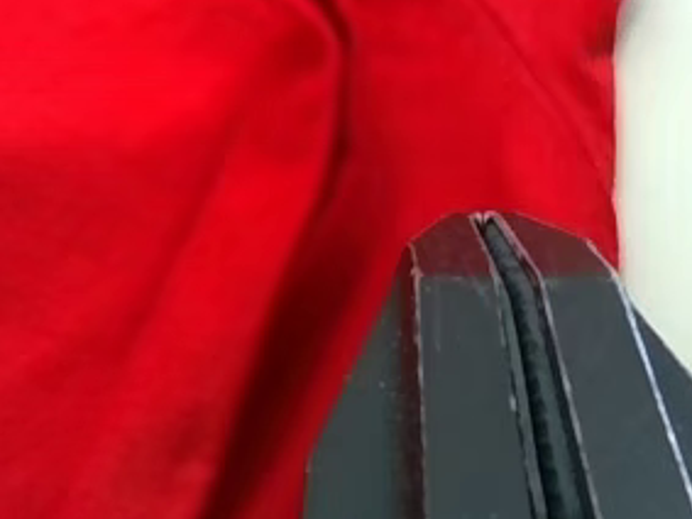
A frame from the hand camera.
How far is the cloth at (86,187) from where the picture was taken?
14.6 cm.

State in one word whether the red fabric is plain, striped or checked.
Plain

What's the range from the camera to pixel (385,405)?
6.7 cm.

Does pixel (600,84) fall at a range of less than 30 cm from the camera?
Yes.

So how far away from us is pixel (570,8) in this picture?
14.8 cm.

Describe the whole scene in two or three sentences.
Red fabric with soft folds fills most of the view, lying beside a pale, whitish surface that shows along the right edge. A dark grey gripper with angular faces and worn, lighter edges reaches in from the bottom right, its tip over the fabric.

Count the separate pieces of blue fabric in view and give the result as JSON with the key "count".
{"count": 0}

